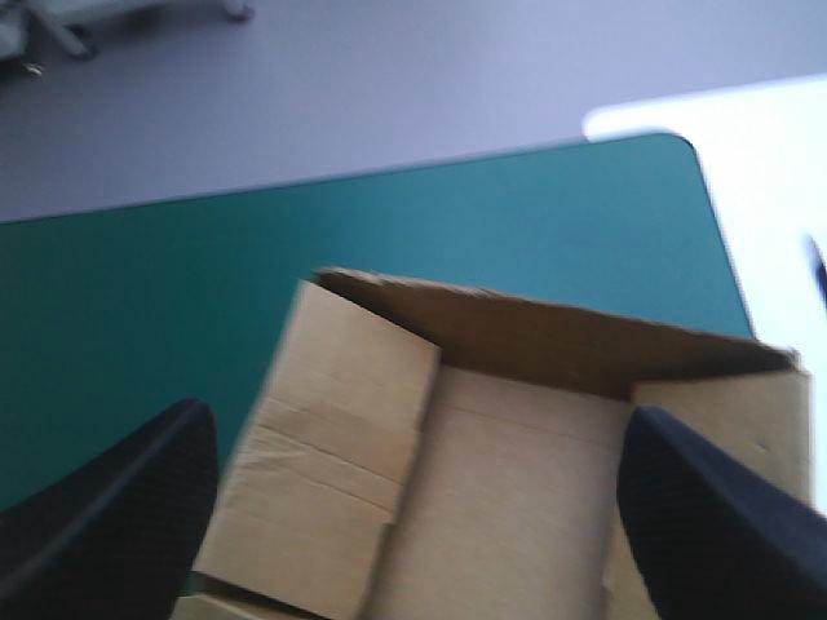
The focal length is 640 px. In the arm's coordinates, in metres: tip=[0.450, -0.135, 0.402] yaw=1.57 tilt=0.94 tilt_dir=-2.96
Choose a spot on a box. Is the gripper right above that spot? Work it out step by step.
Box: at (481, 403)
Going straight down, the gripper lands at: (536, 607)
Gap right in the image ≈ -0.027 m
Gap up in the image ≈ 0.127 m
Image right, in the arm's axes = (cos(yaw), sin(yaw)) = (cos(1.57), sin(1.57)) = (0.001, 1.000)
Image up, in the arm's axes = (-sin(yaw), cos(yaw)) = (-1.000, 0.001)
Move = gap right × image right + gap up × image up = -0.027 × (0.001, 1.000) + 0.127 × (-1.000, 0.001) = (-0.127, -0.027) m
New position = tip + move = (0.450, -0.135) + (-0.127, -0.027) = (0.323, -0.162) m
Distance to move = √((-0.127)² + (-0.027)²) = 0.130 m
Lined up (within 0.02 m)? 0.130 ≥ 0.02, so no
